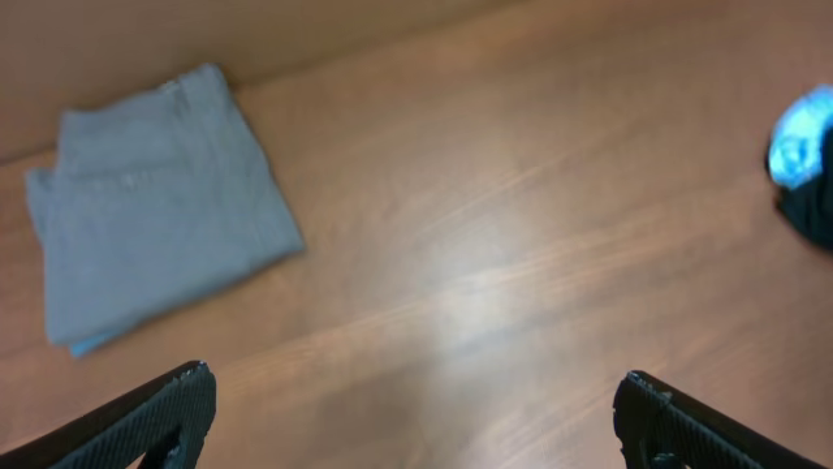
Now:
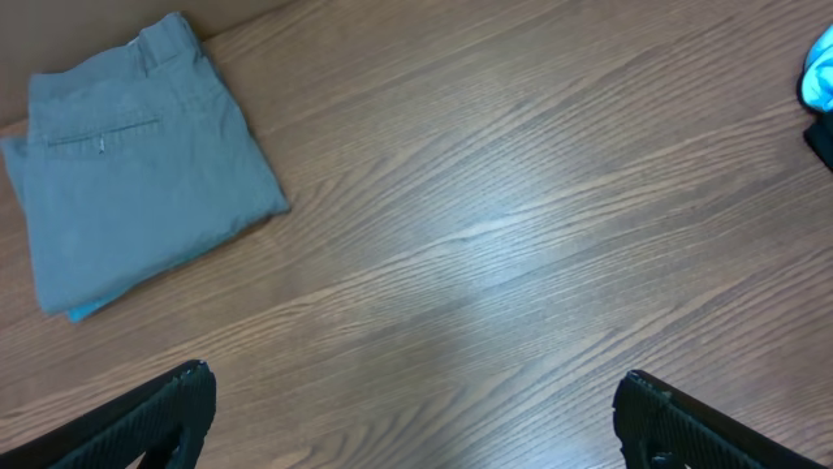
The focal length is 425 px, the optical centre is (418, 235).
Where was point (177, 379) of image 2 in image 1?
on the gripper
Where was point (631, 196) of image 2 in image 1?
[625, 250]
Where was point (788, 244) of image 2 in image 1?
[766, 300]
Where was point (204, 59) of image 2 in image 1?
[234, 106]
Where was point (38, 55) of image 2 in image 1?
[74, 95]
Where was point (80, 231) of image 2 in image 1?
[98, 263]
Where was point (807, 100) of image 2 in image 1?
[775, 173]
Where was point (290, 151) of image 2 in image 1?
[307, 195]
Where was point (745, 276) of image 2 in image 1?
[729, 329]
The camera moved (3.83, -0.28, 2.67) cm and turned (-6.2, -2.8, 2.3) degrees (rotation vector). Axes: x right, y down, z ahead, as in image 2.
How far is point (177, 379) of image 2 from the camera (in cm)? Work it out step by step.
Match in image 1: it moves with the camera, so can't triangulate
Depth by eye ≈ 8.2 cm
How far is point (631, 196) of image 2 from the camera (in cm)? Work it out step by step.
Match in image 1: (625, 250)
Lens distortion: small
With the camera's turn undone = (625, 250) rotated by (6.2, 2.8, -2.3) degrees = (652, 195)
Disparity in x = 652 − 631 = 21 px
Pixels from centre = 652 − 418 = 234 px
Depth = (focal length × move right − pixels from centre × move ahead) ÷ disparity = (425 × 3.83 − 234 × 2.67) ÷ 21 = (1627.75 − 624.78) ÷ 21 = 1002.97 ÷ 21 = 47.8 cm
